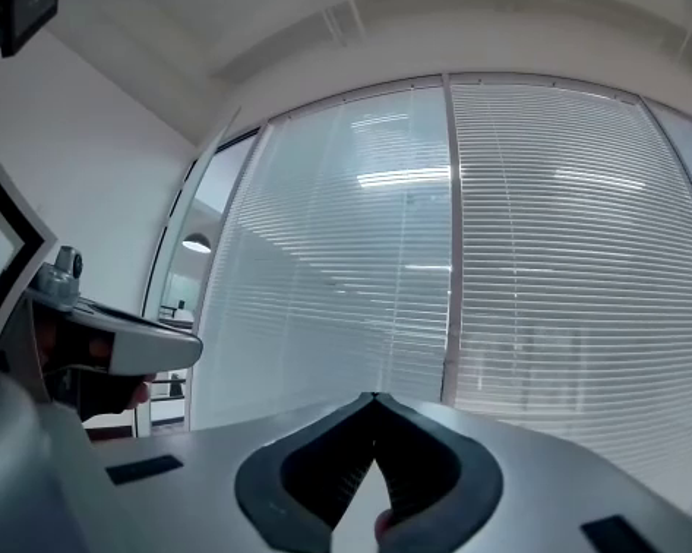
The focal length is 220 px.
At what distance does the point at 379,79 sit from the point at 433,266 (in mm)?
980

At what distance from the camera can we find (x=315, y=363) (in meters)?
0.616

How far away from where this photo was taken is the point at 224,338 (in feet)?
2.660

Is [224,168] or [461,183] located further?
[224,168]

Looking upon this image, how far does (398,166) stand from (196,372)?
115.5 cm

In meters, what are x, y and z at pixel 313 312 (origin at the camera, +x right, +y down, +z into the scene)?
(-0.099, 0.108, 0.665)

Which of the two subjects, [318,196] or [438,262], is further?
[318,196]

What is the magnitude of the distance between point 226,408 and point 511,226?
1.123 meters

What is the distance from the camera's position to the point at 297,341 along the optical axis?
2.174ft

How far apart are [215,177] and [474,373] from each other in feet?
5.610

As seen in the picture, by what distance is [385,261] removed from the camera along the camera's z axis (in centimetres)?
60.7

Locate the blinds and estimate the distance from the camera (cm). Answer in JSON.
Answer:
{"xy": [561, 262], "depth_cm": 39.3}

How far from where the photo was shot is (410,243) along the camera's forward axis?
58.9 centimetres

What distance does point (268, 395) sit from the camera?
2.159ft

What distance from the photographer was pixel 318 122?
3.122 ft

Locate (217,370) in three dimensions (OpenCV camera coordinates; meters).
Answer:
(-0.520, 0.369, 0.788)

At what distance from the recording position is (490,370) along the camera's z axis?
0.412 meters

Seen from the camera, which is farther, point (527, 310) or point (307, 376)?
point (307, 376)
